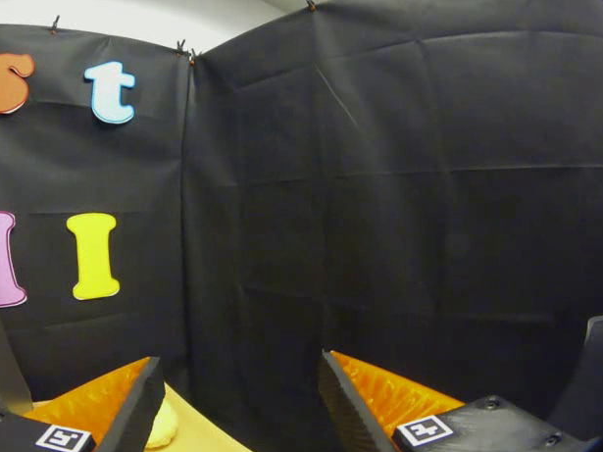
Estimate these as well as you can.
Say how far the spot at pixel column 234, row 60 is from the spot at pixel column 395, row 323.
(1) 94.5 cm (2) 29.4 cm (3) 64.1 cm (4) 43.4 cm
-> (1)
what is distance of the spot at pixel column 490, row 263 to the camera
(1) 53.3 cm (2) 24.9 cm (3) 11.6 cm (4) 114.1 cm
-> (1)
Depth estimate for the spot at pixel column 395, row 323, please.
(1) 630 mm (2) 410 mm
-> (1)
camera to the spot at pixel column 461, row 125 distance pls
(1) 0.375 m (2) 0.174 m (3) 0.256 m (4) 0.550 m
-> (4)
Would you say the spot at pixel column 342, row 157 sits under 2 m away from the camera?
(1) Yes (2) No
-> (1)
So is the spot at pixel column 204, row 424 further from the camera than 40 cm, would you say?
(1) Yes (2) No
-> (1)
